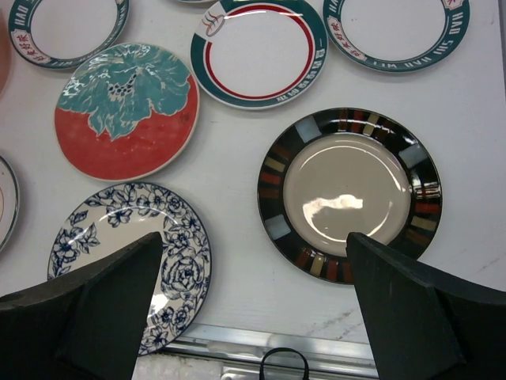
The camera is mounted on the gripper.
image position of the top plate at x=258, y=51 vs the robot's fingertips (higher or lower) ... higher
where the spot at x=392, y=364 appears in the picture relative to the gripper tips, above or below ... below
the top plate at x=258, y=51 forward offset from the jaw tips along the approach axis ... 37.4 cm
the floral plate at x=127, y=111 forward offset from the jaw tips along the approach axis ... 30.6 cm
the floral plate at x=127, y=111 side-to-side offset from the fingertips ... 18.3 cm left
